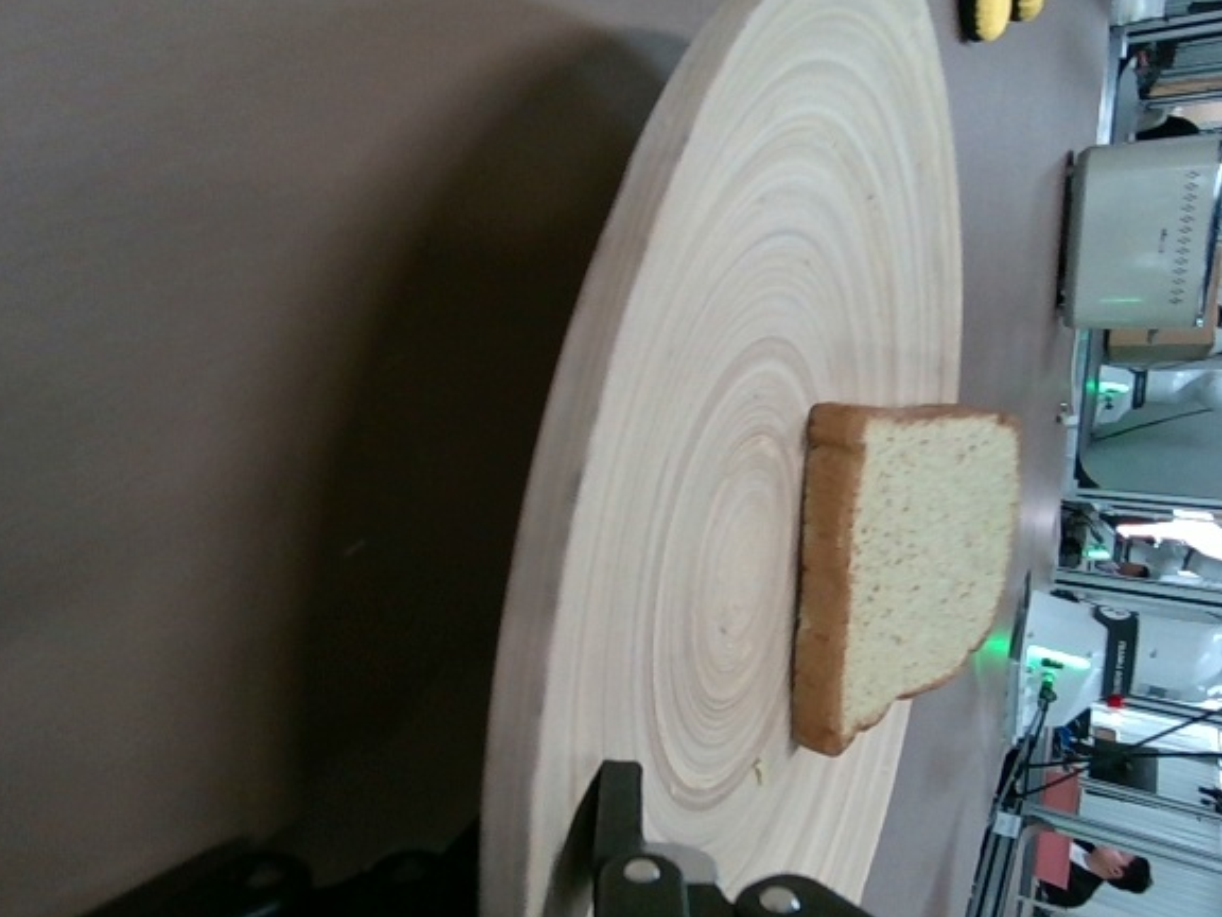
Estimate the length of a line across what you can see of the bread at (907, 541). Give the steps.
True span ≈ 9.8 cm
Endpoints: (897, 701), (917, 407)
Span in pixels = √((917 - 897)² + (701 - 407)²) = 295 px
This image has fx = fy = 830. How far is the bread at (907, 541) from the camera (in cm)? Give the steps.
Distance from the camera = focal length × true span / span in pixels = 830 × 9.8 / 295 = 27.6 cm
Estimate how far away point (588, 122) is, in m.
0.169
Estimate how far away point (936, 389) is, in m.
0.304
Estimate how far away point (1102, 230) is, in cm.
110.7
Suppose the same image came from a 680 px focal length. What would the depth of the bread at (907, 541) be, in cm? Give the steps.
Distance from the camera = focal length × true span / span in pixels = 680 × 9.8 / 295 = 22.6 cm
